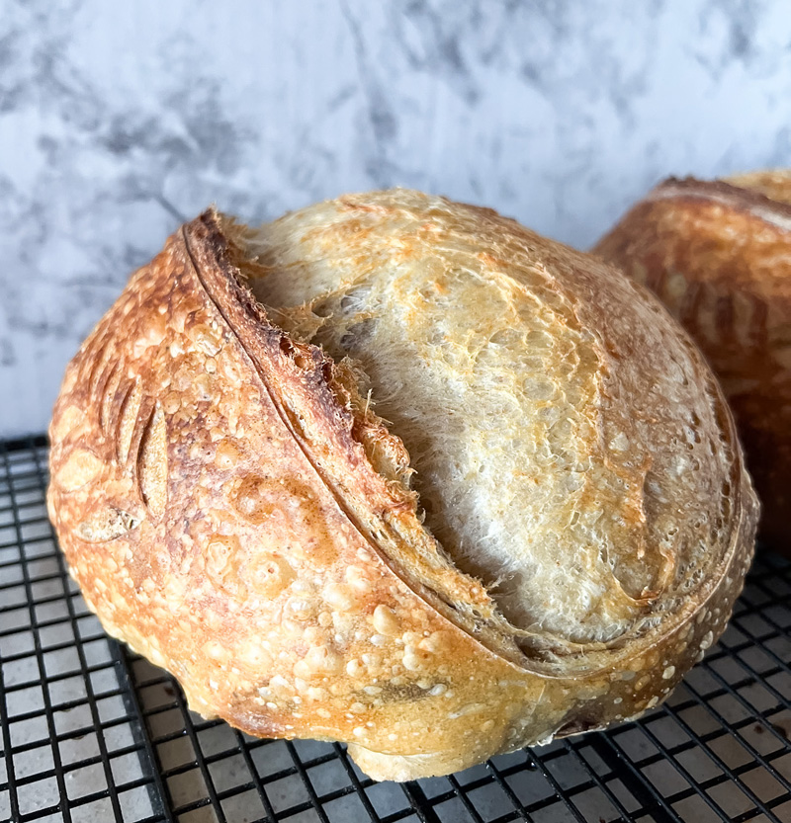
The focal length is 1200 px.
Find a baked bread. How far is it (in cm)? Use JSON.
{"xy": [419, 511], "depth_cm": 34.6}
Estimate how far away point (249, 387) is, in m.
0.349
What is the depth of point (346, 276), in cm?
37.9
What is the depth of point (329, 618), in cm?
33.6
